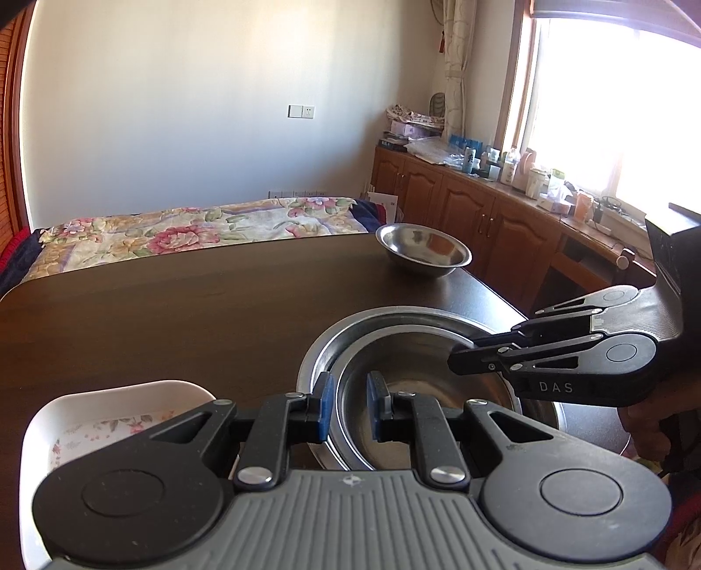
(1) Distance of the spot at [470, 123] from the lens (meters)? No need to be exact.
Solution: 1.8 m
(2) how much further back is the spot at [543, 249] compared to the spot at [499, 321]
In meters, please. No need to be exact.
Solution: 0.8 m
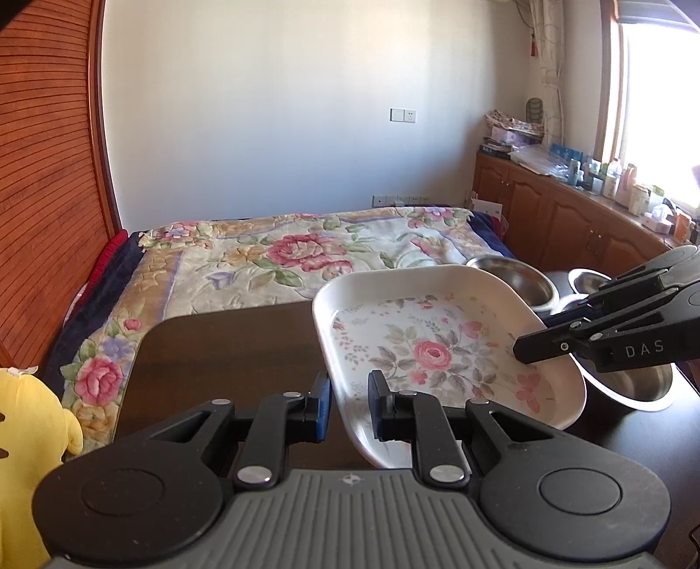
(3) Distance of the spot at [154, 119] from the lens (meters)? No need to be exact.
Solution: 1.5 m
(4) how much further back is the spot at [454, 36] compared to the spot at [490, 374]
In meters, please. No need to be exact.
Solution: 1.4 m
